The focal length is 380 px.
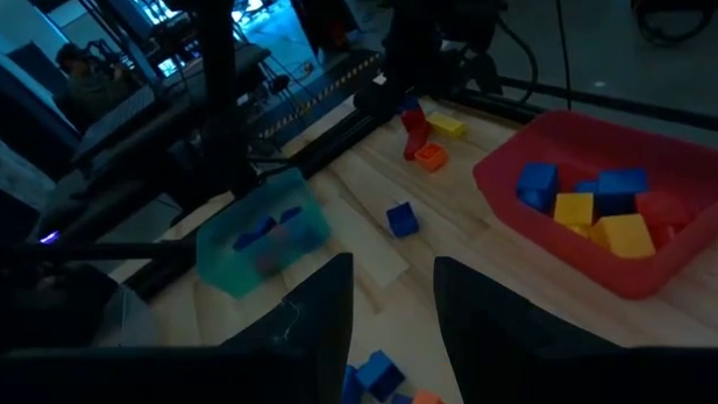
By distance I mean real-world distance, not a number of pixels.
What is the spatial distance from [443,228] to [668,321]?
0.729 feet

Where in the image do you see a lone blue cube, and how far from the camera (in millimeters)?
[400, 220], 460 millimeters

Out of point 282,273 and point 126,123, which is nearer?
point 282,273

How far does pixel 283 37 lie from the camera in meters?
3.837

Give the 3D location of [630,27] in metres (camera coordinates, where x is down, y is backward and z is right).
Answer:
(-0.938, -2.000, 1.456)

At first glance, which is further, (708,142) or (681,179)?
(708,142)

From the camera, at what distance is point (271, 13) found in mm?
3925

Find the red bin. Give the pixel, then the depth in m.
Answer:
(591, 220), 0.331 m

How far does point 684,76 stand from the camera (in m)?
1.570

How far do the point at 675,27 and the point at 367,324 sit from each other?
2.241 m

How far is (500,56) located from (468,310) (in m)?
2.602

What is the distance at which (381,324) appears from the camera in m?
0.393

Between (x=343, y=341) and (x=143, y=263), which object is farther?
(x=143, y=263)

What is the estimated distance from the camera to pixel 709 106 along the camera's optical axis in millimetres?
1407

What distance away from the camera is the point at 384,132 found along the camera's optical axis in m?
0.673

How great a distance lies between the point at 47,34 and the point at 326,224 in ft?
15.491

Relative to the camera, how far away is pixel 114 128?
924mm

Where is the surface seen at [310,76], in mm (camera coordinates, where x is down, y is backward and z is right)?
(-1210, -3639, -470)

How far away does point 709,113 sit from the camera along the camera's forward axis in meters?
1.385
